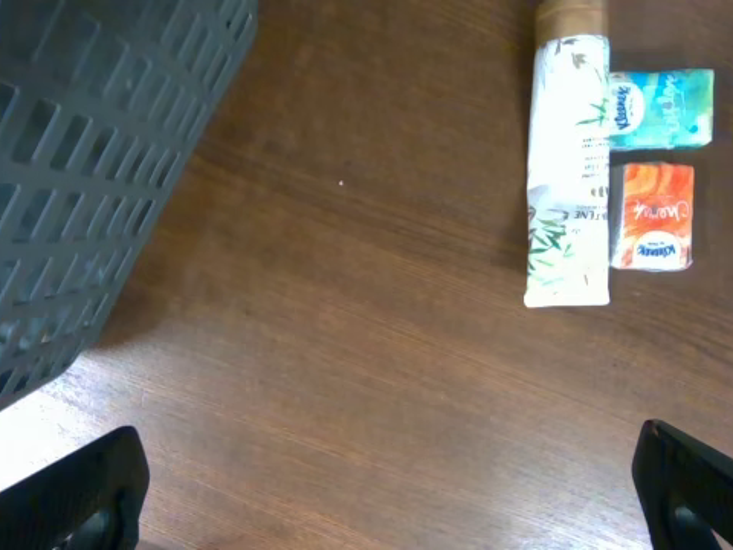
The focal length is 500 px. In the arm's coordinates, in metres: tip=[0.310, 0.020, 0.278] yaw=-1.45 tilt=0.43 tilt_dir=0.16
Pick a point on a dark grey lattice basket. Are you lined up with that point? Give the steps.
Dark grey lattice basket: pixel (64, 90)
Going straight down, the gripper lands at: (398, 310)
Error right in the picture ≈ -0.135 m
Error up in the picture ≈ 0.104 m
Picture right, in the arm's axes = (cos(yaw), sin(yaw)) = (cos(-1.45), sin(-1.45)) = (0.121, -0.993)
Picture up, in the arm's axes = (-sin(yaw), cos(yaw)) = (0.993, 0.121)
Move = error right · picture right + error up · picture up = -0.135 · (0.121, -0.993) + 0.104 · (0.993, 0.121) = (0.087, 0.147) m
Target = tip + move = (0.310, 0.020) + (0.087, 0.147) = (0.397, 0.167) m
Length of the move = √(0.087² + 0.147²) = 0.171 m
Lined up (within 0.02 m)? 0.171 ≥ 0.02, so no
